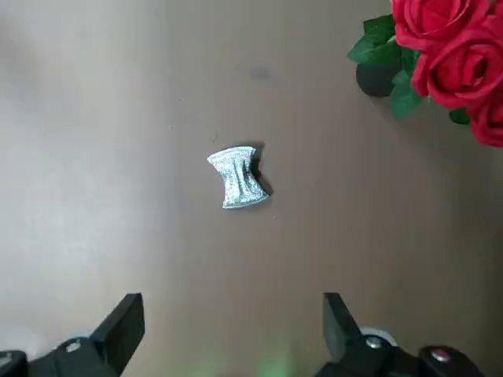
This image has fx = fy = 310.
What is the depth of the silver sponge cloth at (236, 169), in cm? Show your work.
True span ~ 12.1 cm
Edges: (229, 148), (248, 206)
Span in pixels = sqrt((248 - 229)**2 + (206 - 148)**2) = 61 px
Depth = focal length * true span / span in pixels = 310 * 12.1 / 61 = 61.5 cm
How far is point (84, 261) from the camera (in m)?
0.659
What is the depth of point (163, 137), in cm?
60.9
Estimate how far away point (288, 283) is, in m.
0.662
